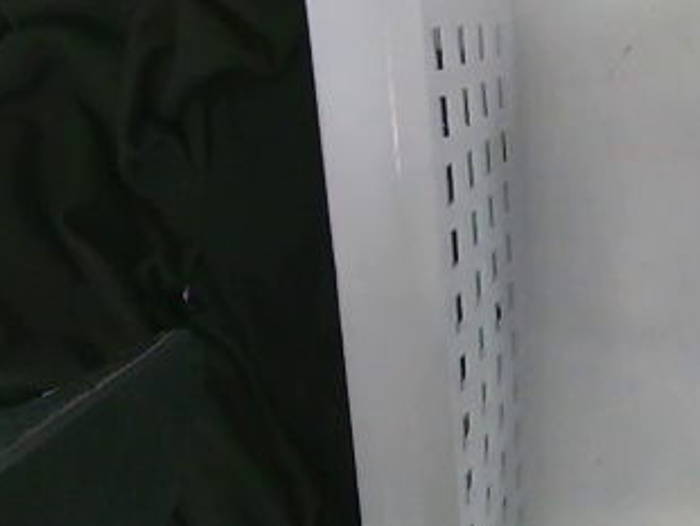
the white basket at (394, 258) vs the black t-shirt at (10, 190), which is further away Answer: black t-shirt
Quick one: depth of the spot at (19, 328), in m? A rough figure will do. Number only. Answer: 0.21
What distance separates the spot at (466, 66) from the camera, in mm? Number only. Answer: 150
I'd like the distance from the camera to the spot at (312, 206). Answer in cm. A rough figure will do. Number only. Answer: 20
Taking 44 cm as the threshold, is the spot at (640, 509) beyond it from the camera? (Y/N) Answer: N
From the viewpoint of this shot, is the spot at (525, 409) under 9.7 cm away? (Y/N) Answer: N
